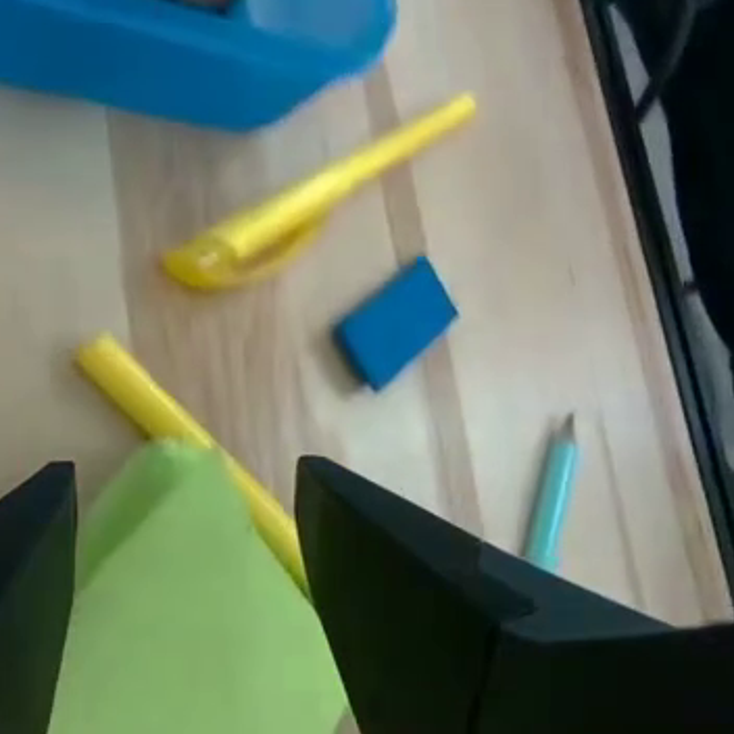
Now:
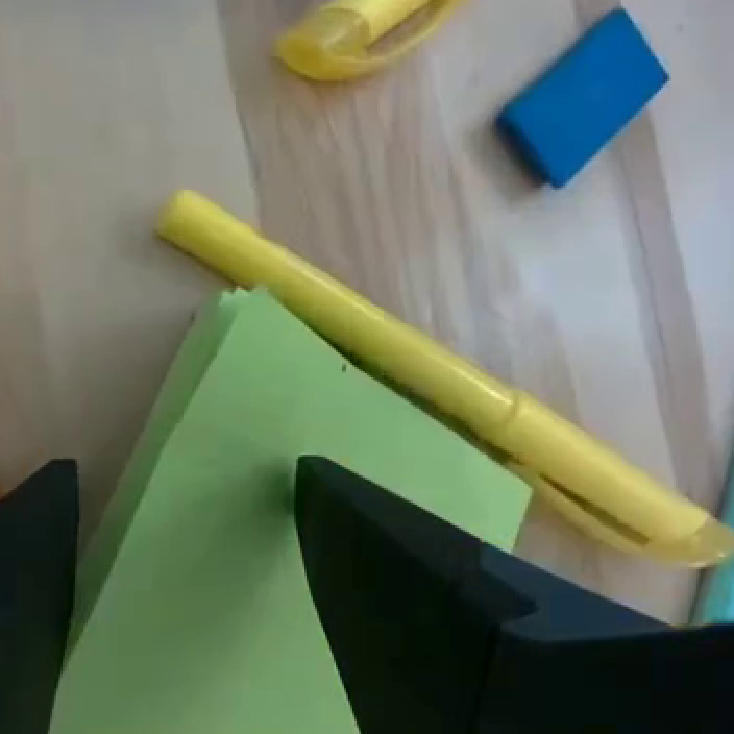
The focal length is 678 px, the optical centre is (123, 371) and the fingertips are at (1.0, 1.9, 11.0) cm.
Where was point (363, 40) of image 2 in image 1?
[231, 261]
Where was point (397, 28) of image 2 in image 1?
[257, 255]
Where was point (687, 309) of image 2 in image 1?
[471, 486]
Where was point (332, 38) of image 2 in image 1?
[208, 257]
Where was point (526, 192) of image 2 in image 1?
[352, 390]
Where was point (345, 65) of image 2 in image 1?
[216, 278]
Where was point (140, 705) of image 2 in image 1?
out of view
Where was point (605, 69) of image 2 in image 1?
[413, 302]
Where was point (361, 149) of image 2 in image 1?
[225, 343]
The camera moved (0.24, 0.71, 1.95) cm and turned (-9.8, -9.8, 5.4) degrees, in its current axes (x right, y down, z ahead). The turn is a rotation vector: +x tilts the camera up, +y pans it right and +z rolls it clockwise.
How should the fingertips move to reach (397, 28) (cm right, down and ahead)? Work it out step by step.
In image 1: (257, 255)
Lens distortion: small
Without the rotation = (257, 255) rotated by (9.8, 9.8, -5.4) degrees = (374, 102)
Parallax in y = 102 - 28 = 74 px
Pixels from centre = 102 - 371 = -269 px
Depth = (focal length * move down - pixels from centre * move ahead) / parallax = (678 * 0.71 - (-269) * 1.95) / 74 = (481.38 - (-524.55)) / 74 = 1005.93 / 74 = 13.6 cm
Right of the camera: about 5.6 cm
Down from the camera: about -7.0 cm
Offset = (right, down, depth) - fingertips = (5.6, -7.0, 13.6) - (1.0, 1.9, 11.0) = (4.6, -8.9, 2.6) cm
Between the fingers? no
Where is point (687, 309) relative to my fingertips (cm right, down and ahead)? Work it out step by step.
In image 1: (471, 486)
Lens distortion: small
Without the rotation = (471, 486) rotated by (9.8, 9.8, -5.4) degrees = (633, 333)
Parallax in x = 633 - 687 = -54 px
Pixels from centre = 633 - 123 = 510 px
Depth = (focal length * move right - pixels from centre * move ahead) / parallax = (678 * 0.24 - 510 * 1.95) / (-54) = (162.72 - 994.5) / (-54) = -831.78 / (-54) = 15.4 cm
Right of the camera: about 13.0 cm
Down from the camera: about -1.4 cm
Offset = (right, down, depth) - fingertips = (13.0, -1.4, 15.4) - (1.0, 1.9, 11.0) = (12.0, -3.3, 4.4) cm
Between the fingers? no
